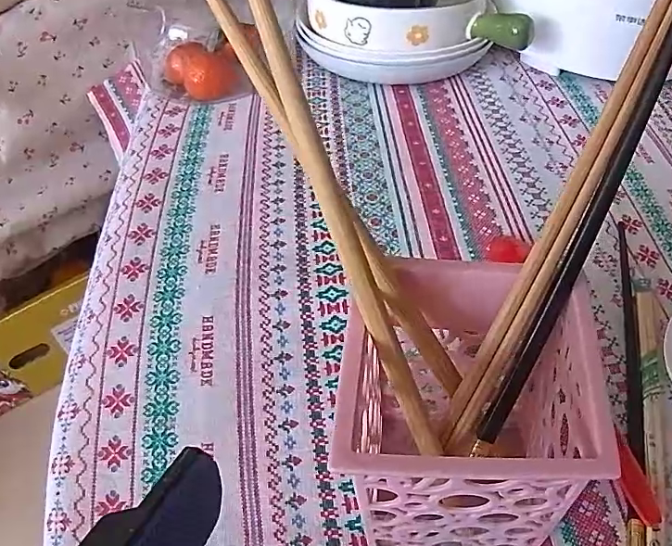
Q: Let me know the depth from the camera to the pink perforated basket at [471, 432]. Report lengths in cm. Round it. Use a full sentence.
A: The z-distance from the camera to the pink perforated basket at [471, 432] is 19 cm.
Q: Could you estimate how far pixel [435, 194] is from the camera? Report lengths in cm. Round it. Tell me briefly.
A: Looking through the camera, pixel [435, 194] is about 36 cm away.
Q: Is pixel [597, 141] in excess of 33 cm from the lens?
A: no
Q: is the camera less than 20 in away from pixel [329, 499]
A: yes
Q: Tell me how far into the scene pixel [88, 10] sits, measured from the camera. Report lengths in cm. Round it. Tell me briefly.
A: Pixel [88, 10] sits 50 cm from the camera.
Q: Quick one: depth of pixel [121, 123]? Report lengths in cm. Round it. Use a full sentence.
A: From where the picture was taken, pixel [121, 123] is about 55 cm away.
